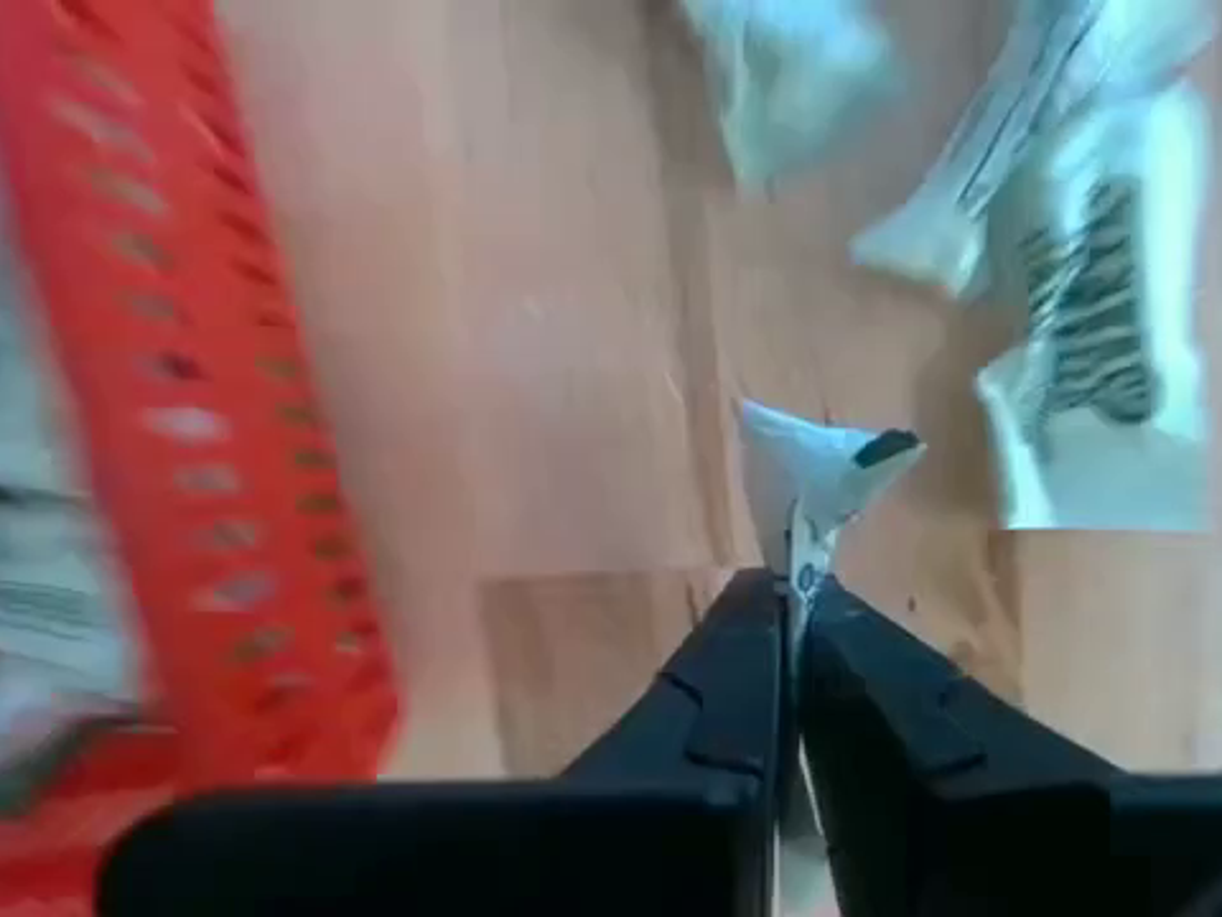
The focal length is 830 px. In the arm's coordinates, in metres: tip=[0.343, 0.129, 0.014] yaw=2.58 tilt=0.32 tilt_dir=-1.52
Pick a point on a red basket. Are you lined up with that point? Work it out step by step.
Red basket: at (95, 72)
Going straight down, the gripper lands at: (809, 564)
Gap right in the picture: about -0.081 m
Gap up in the picture: about 0.065 m
Picture right, in the arm's axes = (cos(yaw), sin(yaw)) = (cos(2.58), sin(2.58)) = (-0.846, 0.533)
Picture up, in the arm's axes = (-sin(yaw), cos(yaw)) = (-0.533, -0.846)
Move = gap right * picture right + gap up * picture up = -0.081 * (-0.846, 0.533) + 0.065 * (-0.533, -0.846) = (0.034, -0.098) m
Goal = tip + move = (0.343, 0.129) + (0.034, -0.098) = (0.377, 0.031) m
Length of the move = sqrt(0.034^2 + (-0.098)^2) = 0.104 m
Lined up (within 0.02 m)? 0.104 >= 0.02, so no
